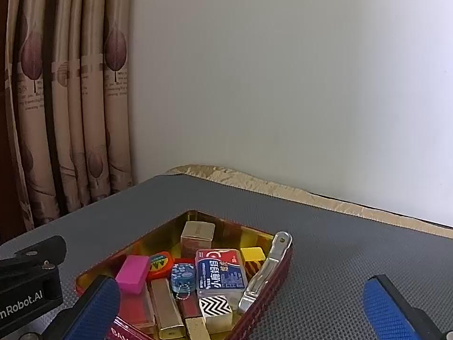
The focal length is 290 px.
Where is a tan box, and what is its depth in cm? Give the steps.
Location: (198, 237)
Opposite edges: (195, 255), (198, 221)
Size in pixels = √((198 − 195)² + (255 − 221)²) = 34 px
Actual size ≈ 5.4 cm
Depth = focal length × actual size / size in pixels = 290 × 5.4 / 34 = 46.1 cm
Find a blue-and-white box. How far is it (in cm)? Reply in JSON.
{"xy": [220, 274], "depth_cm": 38.2}
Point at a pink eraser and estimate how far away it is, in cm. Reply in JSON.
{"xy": [132, 274], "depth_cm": 35.8}
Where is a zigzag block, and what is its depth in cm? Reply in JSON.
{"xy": [217, 309], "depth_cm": 33.0}
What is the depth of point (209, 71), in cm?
71.3
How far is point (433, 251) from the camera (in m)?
0.469
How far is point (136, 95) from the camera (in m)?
0.832
